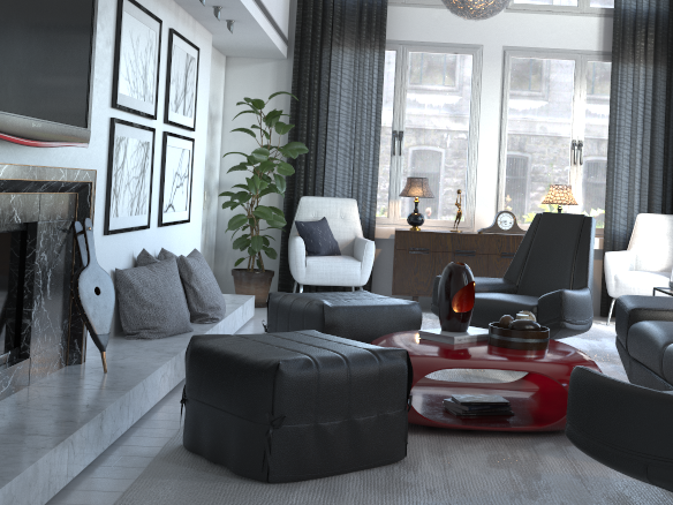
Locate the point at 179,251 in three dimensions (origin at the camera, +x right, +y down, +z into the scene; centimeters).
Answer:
(-95, -1, 627)

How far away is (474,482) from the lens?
3221 millimetres

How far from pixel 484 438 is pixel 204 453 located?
3.46ft

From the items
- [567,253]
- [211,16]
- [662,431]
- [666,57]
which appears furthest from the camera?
[666,57]

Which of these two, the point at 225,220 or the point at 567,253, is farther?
the point at 225,220

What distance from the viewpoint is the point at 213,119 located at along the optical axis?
7712 millimetres

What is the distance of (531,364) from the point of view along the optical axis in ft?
12.4

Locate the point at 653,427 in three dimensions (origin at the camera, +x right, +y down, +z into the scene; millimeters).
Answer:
(778, 427, 2501)

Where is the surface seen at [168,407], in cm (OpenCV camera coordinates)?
(-66, 60, 415)

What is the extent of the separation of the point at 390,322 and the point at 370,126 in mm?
3335

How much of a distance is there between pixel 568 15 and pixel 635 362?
13.1 feet

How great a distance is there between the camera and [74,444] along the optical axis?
10.0 ft

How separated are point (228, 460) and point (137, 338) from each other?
1.71 meters

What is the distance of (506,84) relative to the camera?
26.0ft

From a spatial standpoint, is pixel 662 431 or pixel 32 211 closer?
pixel 662 431

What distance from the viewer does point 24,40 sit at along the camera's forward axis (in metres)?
3.15

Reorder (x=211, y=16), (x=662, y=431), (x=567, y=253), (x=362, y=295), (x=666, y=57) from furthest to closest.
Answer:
(x=666, y=57), (x=211, y=16), (x=567, y=253), (x=362, y=295), (x=662, y=431)

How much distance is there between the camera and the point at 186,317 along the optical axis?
16.6ft

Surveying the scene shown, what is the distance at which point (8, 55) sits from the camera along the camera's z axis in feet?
9.96

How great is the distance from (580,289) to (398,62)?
129 inches

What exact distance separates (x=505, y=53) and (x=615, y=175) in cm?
129

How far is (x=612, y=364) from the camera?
5.58m
